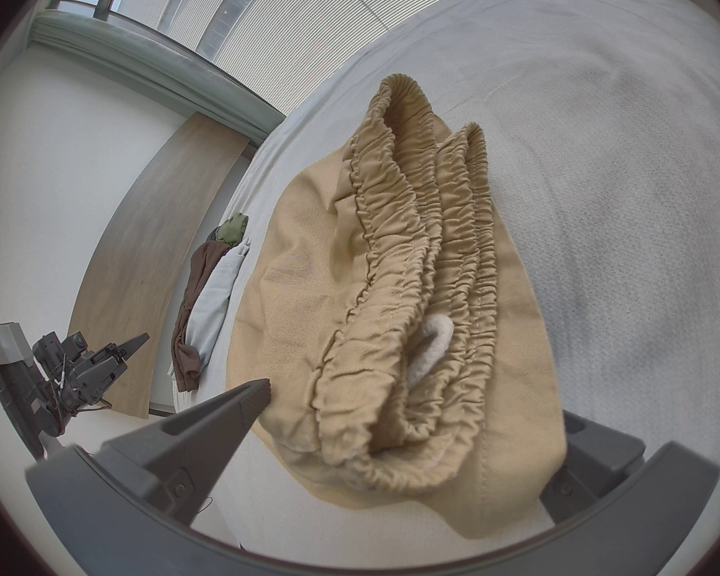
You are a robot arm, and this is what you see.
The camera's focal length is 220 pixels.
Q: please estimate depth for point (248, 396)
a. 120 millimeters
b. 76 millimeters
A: b
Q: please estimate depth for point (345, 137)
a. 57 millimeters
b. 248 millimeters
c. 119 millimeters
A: b
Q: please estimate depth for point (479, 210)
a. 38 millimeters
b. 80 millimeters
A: b
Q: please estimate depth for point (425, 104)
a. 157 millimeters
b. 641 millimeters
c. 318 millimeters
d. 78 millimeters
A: d
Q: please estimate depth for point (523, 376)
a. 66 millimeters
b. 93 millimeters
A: a
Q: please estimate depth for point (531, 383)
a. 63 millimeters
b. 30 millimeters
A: a
